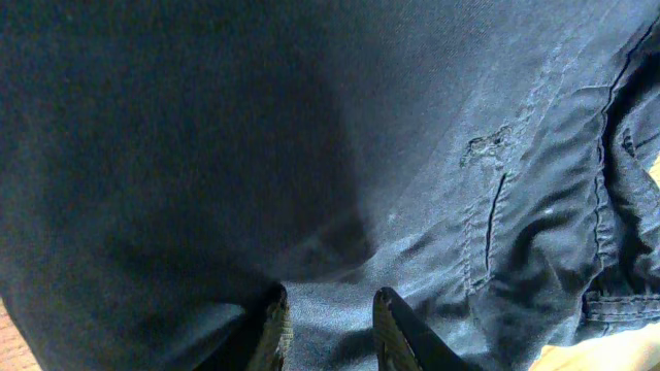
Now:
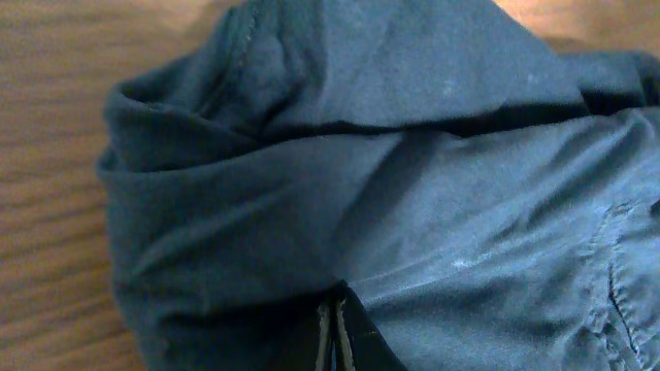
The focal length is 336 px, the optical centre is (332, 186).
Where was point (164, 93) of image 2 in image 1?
out of view
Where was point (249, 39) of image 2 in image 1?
out of view
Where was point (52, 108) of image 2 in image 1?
out of view
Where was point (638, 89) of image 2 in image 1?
out of view
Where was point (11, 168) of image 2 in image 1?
out of view
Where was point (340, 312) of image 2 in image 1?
on the gripper
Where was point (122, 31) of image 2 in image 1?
out of view
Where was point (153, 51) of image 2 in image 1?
out of view
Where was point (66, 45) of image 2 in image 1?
out of view
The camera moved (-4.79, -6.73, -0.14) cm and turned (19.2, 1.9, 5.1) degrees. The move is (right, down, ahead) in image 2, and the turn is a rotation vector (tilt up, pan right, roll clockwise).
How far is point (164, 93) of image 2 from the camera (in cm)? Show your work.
Same point in image 1: out of view, so can't triangulate
Depth by eye ≈ 8.0 cm
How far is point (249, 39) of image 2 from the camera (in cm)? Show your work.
Same point in image 1: out of view, so can't triangulate
Depth by eye ≈ 8.6 cm
